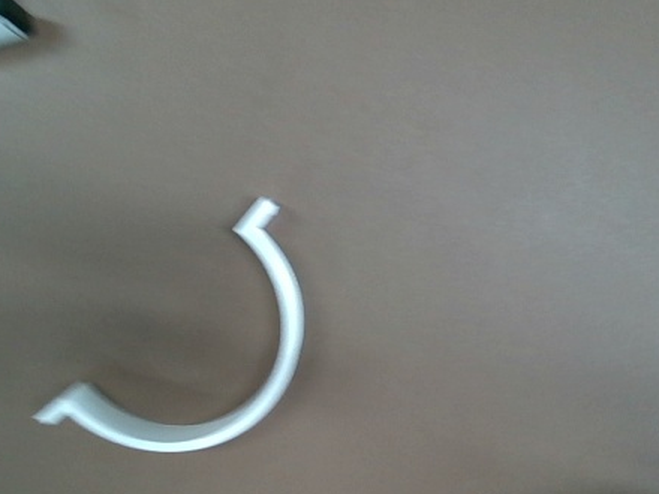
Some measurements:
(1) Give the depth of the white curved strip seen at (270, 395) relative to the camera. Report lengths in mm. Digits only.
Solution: 359
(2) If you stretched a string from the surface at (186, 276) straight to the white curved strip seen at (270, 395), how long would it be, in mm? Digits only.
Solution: 91
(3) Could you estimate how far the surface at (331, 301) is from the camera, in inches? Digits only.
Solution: 14.5
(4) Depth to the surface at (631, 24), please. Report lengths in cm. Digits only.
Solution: 35.4
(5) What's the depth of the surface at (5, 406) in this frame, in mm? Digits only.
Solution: 371
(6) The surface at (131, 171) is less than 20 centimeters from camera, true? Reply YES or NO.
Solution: NO
